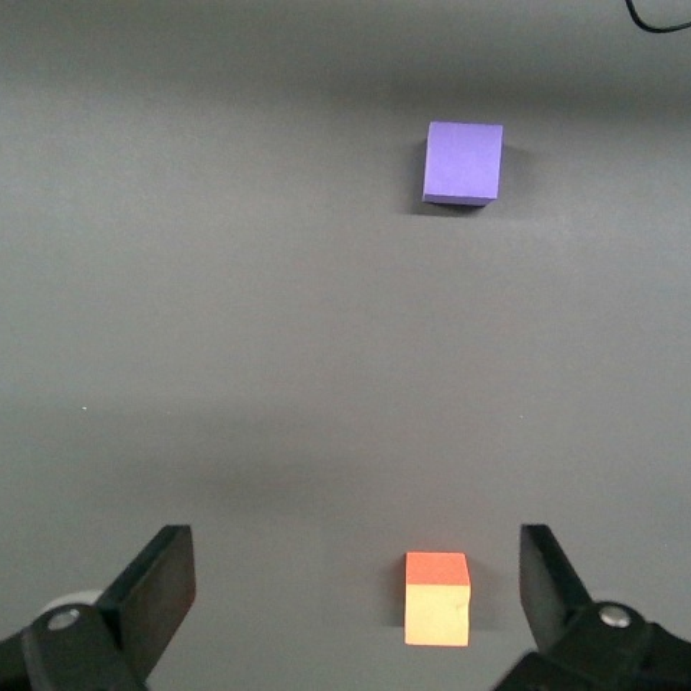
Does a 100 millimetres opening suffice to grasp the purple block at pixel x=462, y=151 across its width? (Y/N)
Y.
